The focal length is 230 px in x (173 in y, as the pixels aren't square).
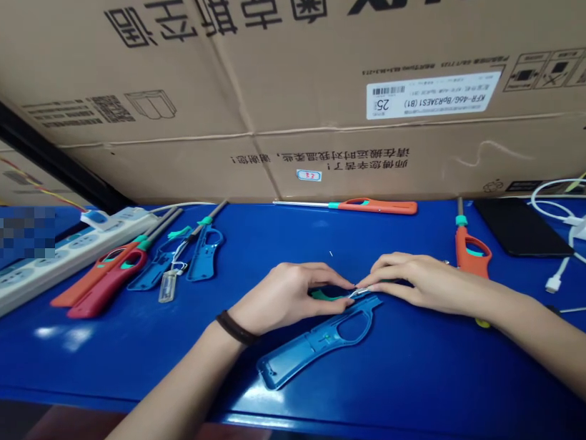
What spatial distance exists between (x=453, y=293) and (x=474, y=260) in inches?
4.47

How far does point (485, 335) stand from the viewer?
194 millimetres

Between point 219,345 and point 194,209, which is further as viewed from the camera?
point 194,209

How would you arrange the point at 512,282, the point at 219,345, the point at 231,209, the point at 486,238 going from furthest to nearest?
the point at 231,209
the point at 486,238
the point at 512,282
the point at 219,345

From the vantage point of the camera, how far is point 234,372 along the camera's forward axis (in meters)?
0.21

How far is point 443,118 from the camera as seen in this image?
285 millimetres

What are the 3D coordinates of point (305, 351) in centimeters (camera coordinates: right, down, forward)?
(1.3, 17.5, 22.2)

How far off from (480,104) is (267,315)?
15.74 inches

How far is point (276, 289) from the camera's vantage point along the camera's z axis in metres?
0.22

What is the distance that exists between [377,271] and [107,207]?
2.041ft

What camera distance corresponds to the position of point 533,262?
0.809ft

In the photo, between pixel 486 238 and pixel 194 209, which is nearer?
pixel 486 238

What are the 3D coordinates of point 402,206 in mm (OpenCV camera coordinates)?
(191, -32, 374)

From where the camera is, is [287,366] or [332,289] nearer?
[287,366]

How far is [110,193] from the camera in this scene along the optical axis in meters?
0.59

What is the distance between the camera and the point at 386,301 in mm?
247

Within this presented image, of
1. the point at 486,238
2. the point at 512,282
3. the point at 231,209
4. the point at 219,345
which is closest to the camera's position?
the point at 219,345

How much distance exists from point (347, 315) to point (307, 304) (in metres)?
0.06

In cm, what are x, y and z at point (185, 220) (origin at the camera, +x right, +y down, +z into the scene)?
(-21.0, 0.4, 51.1)

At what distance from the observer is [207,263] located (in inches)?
14.48

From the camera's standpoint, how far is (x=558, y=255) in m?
0.25

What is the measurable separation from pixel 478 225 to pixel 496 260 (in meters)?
0.09

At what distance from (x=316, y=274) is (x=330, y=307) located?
48mm
